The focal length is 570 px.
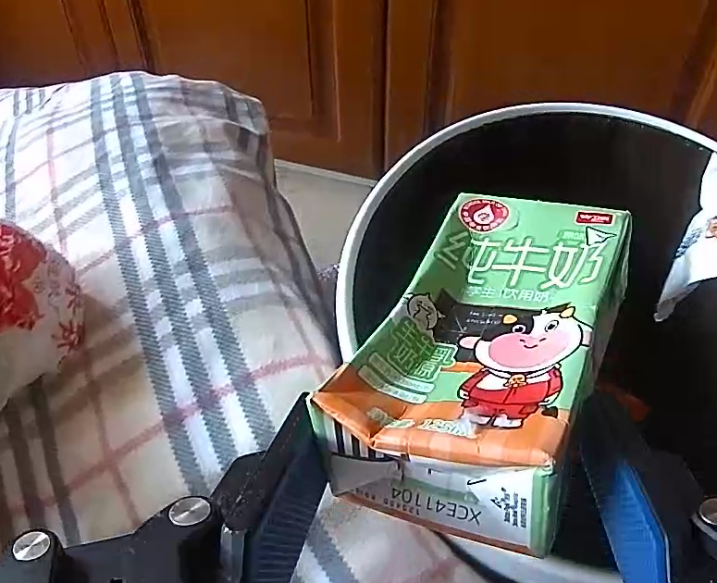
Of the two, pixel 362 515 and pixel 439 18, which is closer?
pixel 362 515

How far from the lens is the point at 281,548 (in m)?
0.083

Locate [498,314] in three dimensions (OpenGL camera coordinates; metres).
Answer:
(0.028, -0.005, -0.111)

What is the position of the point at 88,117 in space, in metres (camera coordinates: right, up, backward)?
(-0.145, 0.087, -0.266)

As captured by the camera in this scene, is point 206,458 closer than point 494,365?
No

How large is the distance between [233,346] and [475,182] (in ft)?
0.415

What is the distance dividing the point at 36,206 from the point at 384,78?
55.7 cm

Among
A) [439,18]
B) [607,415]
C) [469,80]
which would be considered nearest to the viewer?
[607,415]

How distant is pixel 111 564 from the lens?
0.073m

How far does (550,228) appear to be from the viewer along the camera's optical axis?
12.5 centimetres

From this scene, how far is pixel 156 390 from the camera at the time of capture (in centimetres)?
17.9

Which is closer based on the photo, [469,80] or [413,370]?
[413,370]

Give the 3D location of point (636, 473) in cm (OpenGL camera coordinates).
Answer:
(4.1, -2.9, -7.7)

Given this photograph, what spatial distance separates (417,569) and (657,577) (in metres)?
0.094

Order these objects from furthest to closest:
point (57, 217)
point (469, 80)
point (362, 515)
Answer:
1. point (469, 80)
2. point (57, 217)
3. point (362, 515)

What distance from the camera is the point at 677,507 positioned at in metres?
0.068

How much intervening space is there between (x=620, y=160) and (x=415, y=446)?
21.0 cm

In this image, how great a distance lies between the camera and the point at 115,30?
0.777 metres

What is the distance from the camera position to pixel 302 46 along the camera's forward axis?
70.5 cm

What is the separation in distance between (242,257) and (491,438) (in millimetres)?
141

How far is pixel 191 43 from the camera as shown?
76.0 cm

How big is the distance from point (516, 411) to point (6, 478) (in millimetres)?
180

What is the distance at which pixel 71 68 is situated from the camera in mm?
875
